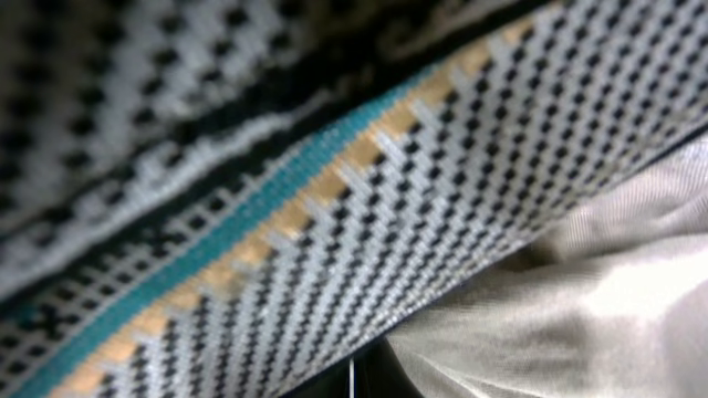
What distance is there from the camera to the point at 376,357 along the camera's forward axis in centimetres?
6.7
